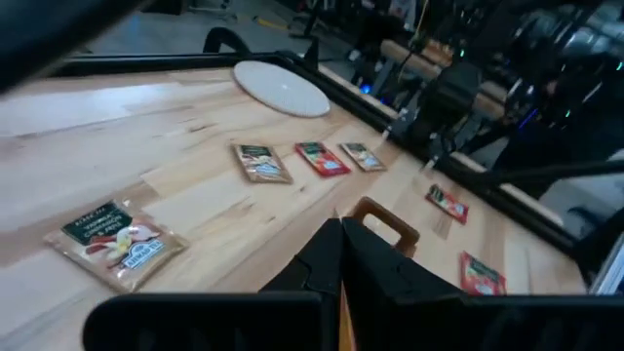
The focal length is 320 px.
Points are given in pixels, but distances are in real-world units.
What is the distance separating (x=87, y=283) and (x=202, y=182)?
0.145 m

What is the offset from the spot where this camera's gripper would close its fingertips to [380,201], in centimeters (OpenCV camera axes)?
(8.6, 1.4, 34.5)

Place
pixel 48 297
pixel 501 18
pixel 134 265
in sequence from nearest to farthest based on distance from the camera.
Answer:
pixel 48 297 → pixel 134 265 → pixel 501 18

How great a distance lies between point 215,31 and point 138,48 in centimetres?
210.8

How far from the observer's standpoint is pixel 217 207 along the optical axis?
0.320 meters

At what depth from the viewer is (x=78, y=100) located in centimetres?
35.5

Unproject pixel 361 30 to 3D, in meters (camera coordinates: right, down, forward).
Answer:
(0.602, -1.884, 4.006)

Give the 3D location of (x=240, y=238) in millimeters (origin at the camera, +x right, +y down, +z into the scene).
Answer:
(-70, 57, 302)

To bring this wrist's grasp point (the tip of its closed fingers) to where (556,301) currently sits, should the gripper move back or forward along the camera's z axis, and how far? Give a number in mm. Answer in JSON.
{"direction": "back", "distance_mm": 74}

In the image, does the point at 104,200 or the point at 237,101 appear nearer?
the point at 104,200

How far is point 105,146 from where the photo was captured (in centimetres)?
31.9

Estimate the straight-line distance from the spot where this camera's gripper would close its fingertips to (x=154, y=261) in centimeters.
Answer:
19.4

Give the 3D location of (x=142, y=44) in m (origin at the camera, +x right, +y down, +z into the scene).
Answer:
(-1.297, -1.018, 2.373)

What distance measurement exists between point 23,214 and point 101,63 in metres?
0.254

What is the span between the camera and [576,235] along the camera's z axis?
595 mm

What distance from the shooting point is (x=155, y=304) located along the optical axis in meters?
0.035

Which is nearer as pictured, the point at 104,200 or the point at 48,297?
the point at 48,297

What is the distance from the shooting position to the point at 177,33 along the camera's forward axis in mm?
2824

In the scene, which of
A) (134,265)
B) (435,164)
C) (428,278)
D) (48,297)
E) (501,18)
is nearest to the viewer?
(428,278)

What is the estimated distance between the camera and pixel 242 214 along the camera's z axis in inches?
12.85

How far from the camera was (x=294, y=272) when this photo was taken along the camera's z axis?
0.223 ft

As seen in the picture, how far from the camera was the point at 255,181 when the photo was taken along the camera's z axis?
1.229ft

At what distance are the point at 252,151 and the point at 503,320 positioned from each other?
39.1 centimetres

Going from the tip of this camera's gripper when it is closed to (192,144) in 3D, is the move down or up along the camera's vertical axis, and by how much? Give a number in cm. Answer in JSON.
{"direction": "up", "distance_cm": 6.0}

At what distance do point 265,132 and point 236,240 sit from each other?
217mm

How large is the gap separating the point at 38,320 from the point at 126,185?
0.429 feet
